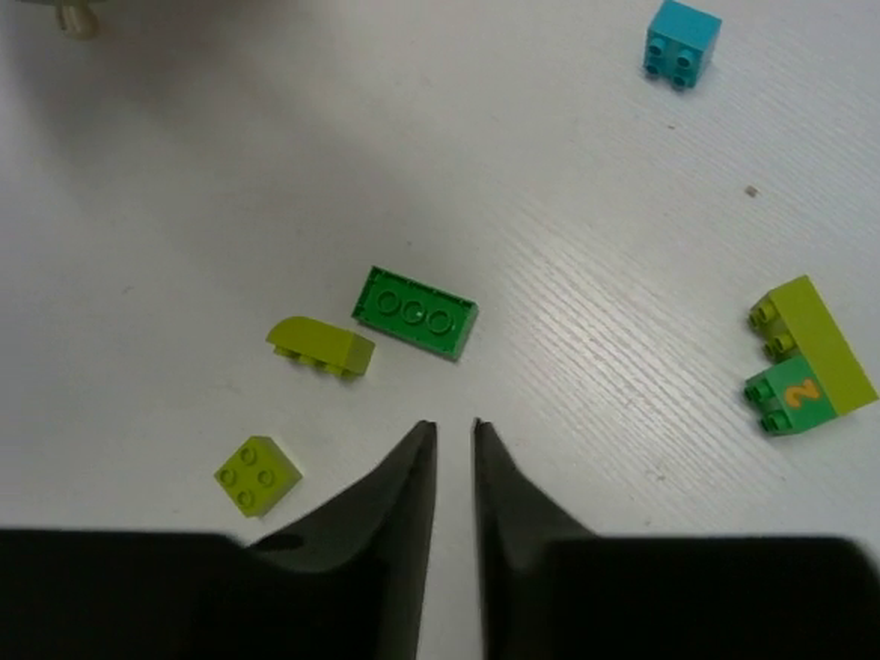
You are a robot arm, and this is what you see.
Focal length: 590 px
Prompt: If a pointer landed on the green lego at [427, 317] when it was meant for the yellow-green lego at [256, 475], which direction would correct it, left or right?
Response: left

Prompt: Leave the rightmost of the two items and take the other. Which one gets taken, the yellow-green lego at [256, 475] or the green lego at [427, 317]?
Response: the yellow-green lego

Prompt: If a spotlight crossed the photo starting at the right edge, would it light the cyan lego at [681, 33] after or before lighting the centre?
Response: before

Prompt: Scanning the photo bottom row first and moving up, which gets encountered later, the cyan lego at [681, 33] or the green lego at [427, 317]?
Response: the cyan lego

Prompt: Would a rule saying the gripper must be to the right of the cyan lego at [681, 33], in the camera's view, be satisfied?
Response: no

